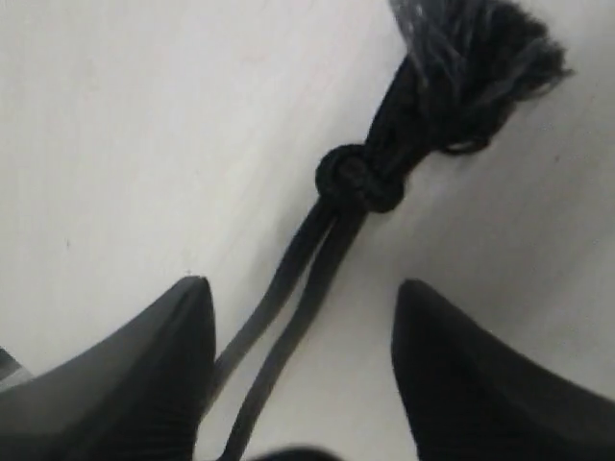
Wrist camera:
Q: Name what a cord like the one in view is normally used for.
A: Tying or fastening things.
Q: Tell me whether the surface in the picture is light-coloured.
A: Yes, the surface is light-coloured.
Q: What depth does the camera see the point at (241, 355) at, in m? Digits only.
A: 0.176
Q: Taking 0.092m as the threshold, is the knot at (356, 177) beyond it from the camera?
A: yes
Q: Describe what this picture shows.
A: A black cord with a knot and frayed ends lies on a pale surface, with two dark gripper fingers at the bottom of the view.
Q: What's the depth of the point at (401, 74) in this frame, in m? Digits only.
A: 0.116
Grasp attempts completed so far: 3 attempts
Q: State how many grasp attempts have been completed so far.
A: 3 grasp attempts have been completed so far.
